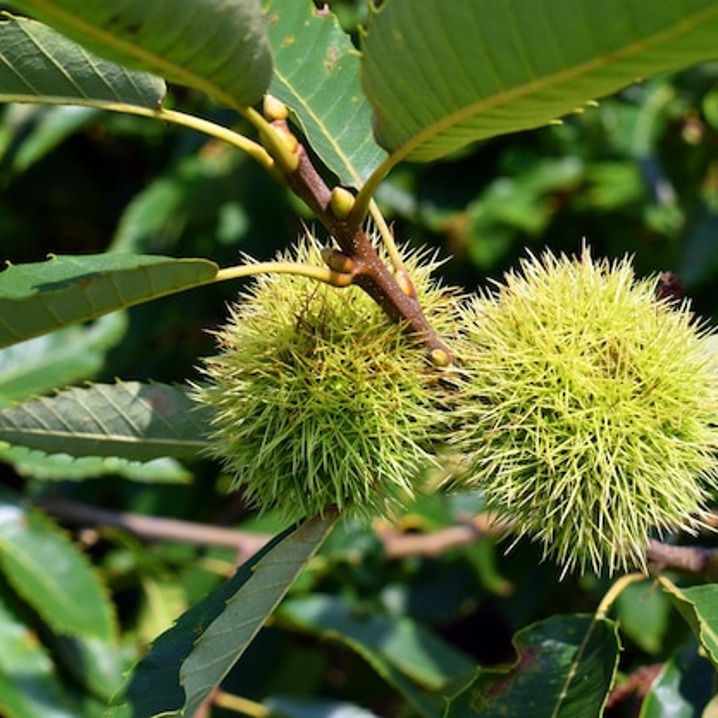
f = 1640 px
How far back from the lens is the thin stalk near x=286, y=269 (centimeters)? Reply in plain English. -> That's 30 centimeters.
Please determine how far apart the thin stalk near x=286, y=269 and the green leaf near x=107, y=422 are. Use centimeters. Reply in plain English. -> About 9 centimeters, straight-line.
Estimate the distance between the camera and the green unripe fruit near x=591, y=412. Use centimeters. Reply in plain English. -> Its depth is about 31 centimeters.
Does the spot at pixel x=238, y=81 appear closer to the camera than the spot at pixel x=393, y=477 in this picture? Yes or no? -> Yes.
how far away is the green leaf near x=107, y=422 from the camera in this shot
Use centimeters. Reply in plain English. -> It's 36 centimeters away.
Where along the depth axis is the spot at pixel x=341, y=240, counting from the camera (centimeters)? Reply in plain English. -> Around 30 centimeters.
